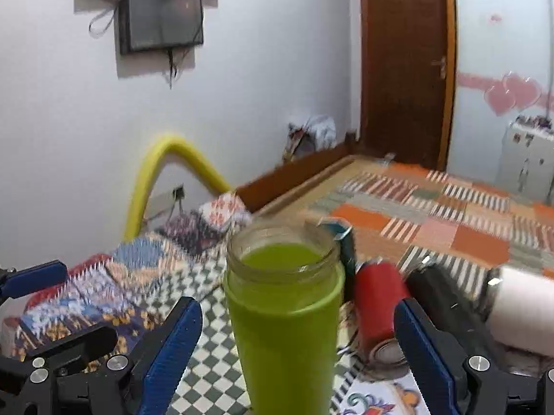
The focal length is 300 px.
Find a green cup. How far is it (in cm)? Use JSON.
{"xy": [287, 342], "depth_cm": 13.1}
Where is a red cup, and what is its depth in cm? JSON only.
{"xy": [378, 308], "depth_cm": 26.4}
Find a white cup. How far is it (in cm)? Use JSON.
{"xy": [542, 308], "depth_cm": 21.4}
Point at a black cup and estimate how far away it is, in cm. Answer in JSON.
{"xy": [445, 298], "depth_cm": 26.2}
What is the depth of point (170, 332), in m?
0.09
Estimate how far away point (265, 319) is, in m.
0.13
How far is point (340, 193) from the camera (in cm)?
108.0
